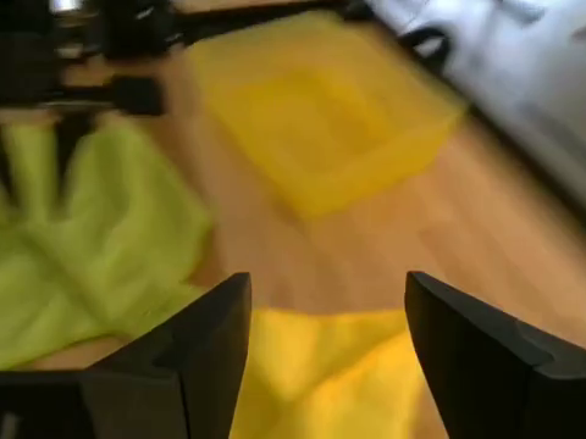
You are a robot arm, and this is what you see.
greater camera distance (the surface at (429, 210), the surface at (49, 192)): the surface at (429, 210)
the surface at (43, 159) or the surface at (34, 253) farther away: the surface at (34, 253)
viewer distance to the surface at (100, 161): 33.3 centimetres
